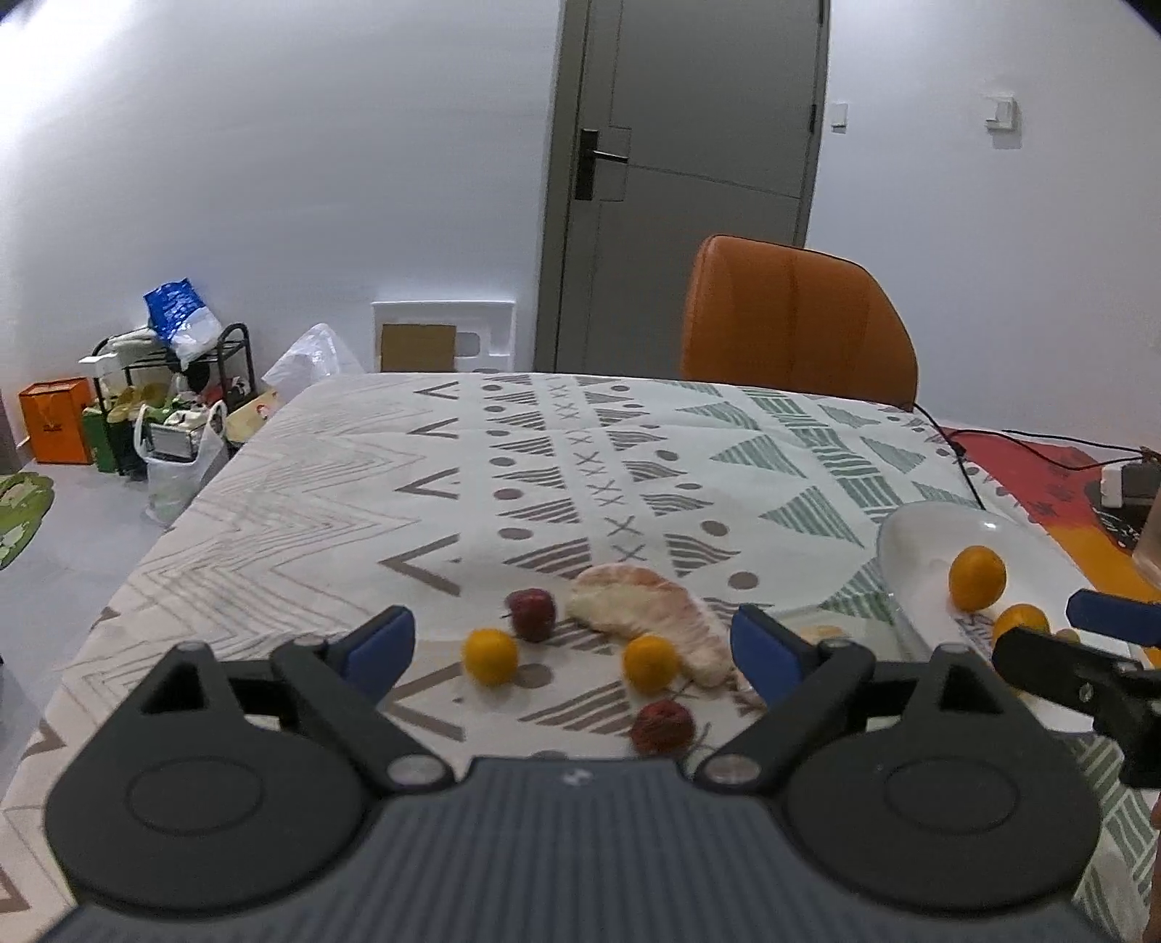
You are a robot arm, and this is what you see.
<question>To get to the white plate at (915, 537), must the kumquat move right or left in the picture?</question>
<answer>right</answer>
<question>Is the red fruit at (532, 614) too broad to fit between fingers with a 1.6 in opening?</question>
<answer>no</answer>
<question>To get to the red fruit at (532, 614) in this view, which way must the orange at (977, 577) slide, left or right?</question>
<answer>left</answer>
<question>Which way along the image's horizontal axis does the pale peeled pomelo wedge need to go to meet the orange at (977, 577)? Reply with left or right.</question>
<answer>right</answer>
